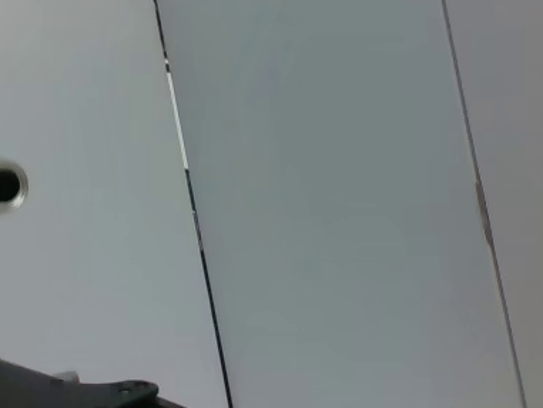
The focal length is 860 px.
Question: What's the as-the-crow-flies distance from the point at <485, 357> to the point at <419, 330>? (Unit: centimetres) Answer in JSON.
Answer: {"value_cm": 6.6}

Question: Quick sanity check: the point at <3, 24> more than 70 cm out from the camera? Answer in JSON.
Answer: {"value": true}

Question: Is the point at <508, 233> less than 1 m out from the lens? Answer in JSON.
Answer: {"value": true}

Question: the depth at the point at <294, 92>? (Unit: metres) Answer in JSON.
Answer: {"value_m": 0.807}

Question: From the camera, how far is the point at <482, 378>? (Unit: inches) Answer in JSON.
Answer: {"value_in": 27.1}

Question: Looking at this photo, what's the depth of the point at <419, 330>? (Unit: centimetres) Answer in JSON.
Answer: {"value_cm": 73.2}

